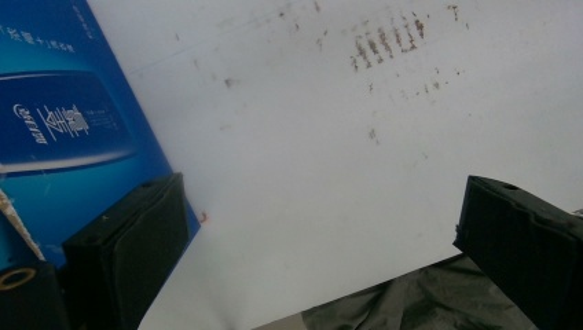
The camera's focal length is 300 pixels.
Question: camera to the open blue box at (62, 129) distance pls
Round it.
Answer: About 17 cm.

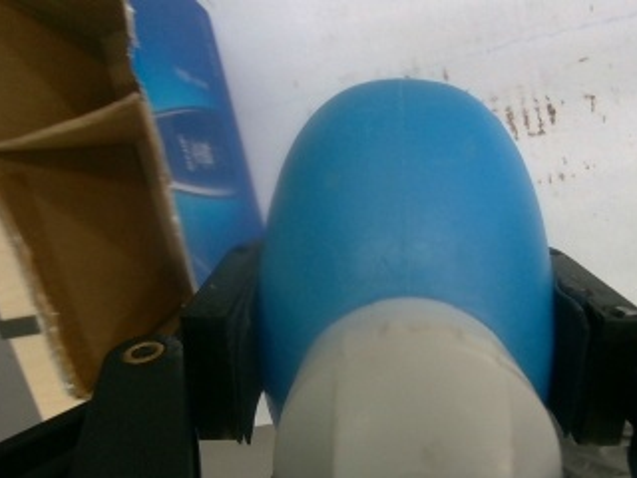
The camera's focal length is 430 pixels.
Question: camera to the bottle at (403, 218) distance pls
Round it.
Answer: About 7 cm.

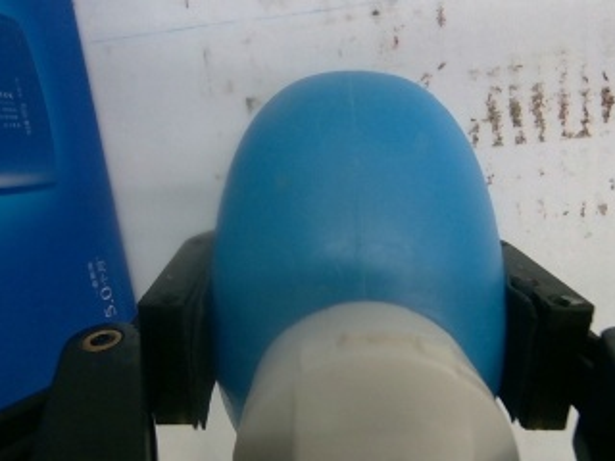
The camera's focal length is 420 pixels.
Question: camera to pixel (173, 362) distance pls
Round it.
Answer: About 7 cm.

